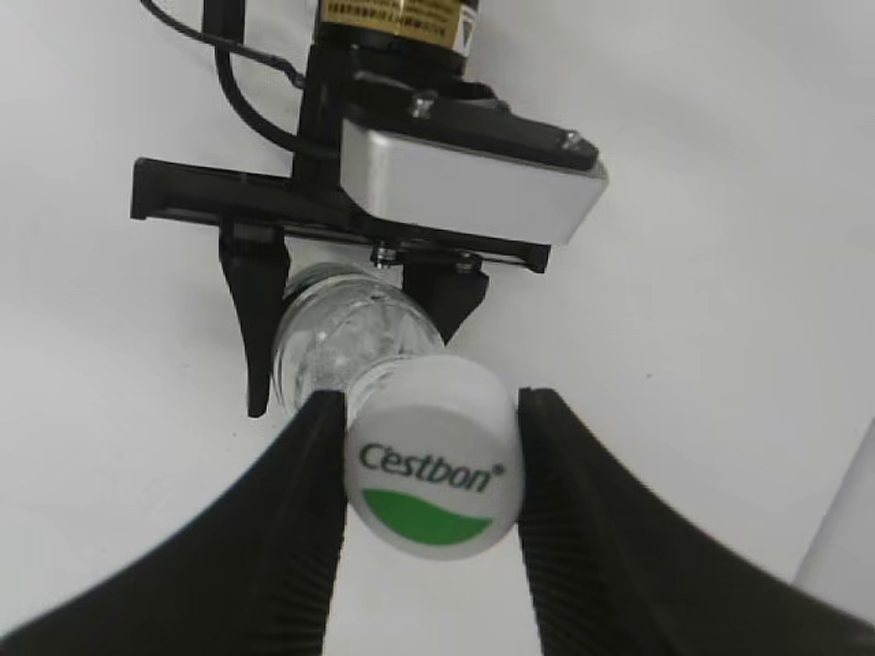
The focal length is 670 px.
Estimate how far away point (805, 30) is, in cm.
38.7
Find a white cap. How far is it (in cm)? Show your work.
Location: (435, 474)
Opposite edges: (434, 356), (434, 558)
Apparent size = 558 - 356 = 202 px
Actual size ≈ 3.4 cm
Depth = focal length × actual size / apparent size = 670 × 3.4 / 202 = 11.3 cm
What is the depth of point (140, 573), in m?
0.069
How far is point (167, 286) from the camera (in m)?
0.303
